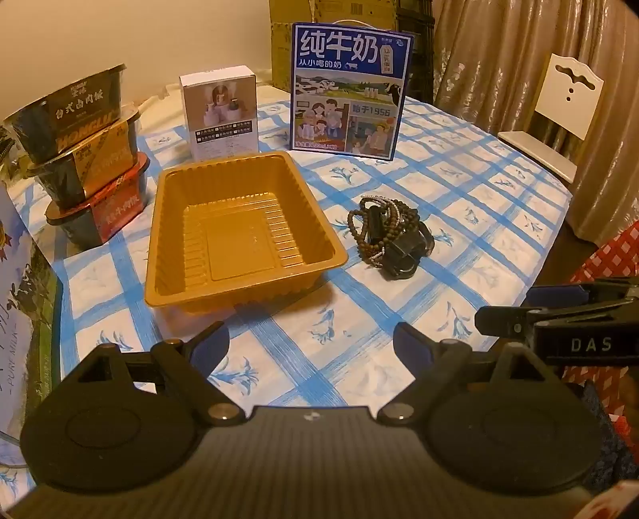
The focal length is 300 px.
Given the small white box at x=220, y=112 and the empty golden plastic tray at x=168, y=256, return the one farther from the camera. the small white box
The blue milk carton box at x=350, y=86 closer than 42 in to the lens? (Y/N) Y
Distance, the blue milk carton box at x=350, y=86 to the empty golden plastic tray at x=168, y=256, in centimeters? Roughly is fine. 45 cm
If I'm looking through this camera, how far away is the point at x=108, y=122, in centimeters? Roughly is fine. 33 cm
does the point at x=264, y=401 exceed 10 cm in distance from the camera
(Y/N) Y
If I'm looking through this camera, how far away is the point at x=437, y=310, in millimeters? 338 mm
